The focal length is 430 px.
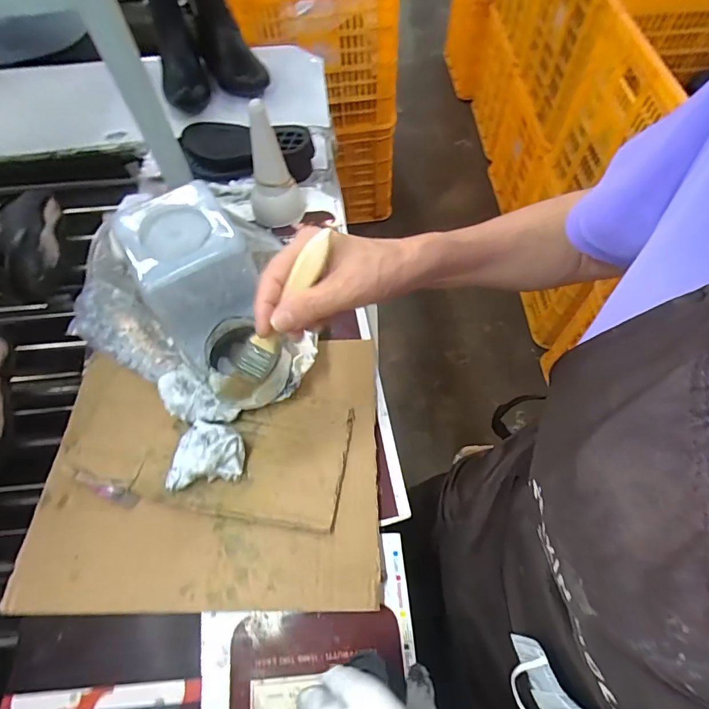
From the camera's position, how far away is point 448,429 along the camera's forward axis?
1261 mm

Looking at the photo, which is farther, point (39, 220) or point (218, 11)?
point (218, 11)

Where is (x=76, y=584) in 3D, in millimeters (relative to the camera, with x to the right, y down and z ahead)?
(-236, 195, 364)

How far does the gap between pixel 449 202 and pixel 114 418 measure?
5.169 feet

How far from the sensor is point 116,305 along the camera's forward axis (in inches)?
19.11

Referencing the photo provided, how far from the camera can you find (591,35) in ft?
3.056

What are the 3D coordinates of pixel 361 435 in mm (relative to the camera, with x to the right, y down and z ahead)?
(7, 80, 422)

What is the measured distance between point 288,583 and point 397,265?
274 millimetres

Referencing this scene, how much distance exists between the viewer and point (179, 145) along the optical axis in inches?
24.26

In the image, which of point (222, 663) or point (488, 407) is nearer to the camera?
point (222, 663)

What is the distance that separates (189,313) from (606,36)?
106.9 cm

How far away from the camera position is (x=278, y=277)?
294 mm

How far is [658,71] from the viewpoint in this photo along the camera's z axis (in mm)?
770

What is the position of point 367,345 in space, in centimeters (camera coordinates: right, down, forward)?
(1.5, -1.0, 47.8)

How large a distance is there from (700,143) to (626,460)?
17.5 cm

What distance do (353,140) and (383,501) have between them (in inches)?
49.02

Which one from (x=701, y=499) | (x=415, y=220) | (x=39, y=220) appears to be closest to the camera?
(x=701, y=499)

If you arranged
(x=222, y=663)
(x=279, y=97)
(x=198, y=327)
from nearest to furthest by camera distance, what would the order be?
(x=222, y=663)
(x=198, y=327)
(x=279, y=97)

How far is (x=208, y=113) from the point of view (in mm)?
715

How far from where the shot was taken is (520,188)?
1.491 m

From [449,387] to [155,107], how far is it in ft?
3.352

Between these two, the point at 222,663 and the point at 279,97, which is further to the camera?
the point at 279,97

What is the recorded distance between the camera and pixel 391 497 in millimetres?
399
